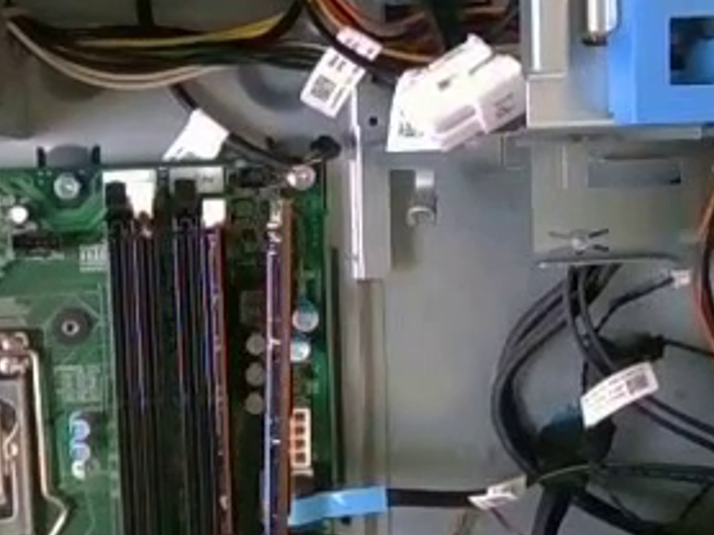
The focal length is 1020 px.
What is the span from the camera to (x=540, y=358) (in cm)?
35.2

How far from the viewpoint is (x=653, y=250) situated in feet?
0.96

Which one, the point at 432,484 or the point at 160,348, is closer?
the point at 160,348

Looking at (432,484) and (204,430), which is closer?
(204,430)

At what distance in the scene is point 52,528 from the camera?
0.31 meters

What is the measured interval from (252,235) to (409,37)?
0.247 ft

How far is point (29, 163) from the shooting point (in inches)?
12.05

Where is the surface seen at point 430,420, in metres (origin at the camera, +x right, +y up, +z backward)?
(0.023, -0.051, -0.349)

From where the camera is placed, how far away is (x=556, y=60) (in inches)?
6.75

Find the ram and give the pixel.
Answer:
(278, 379)

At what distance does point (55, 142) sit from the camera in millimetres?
308

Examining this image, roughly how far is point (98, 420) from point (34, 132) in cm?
9.2

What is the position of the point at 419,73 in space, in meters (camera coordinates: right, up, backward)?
(0.013, 0.041, -0.218)

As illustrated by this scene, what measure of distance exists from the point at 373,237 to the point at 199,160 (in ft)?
0.20

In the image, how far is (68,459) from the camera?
0.31 m

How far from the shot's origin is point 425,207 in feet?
1.04

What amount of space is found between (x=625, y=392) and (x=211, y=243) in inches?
5.09
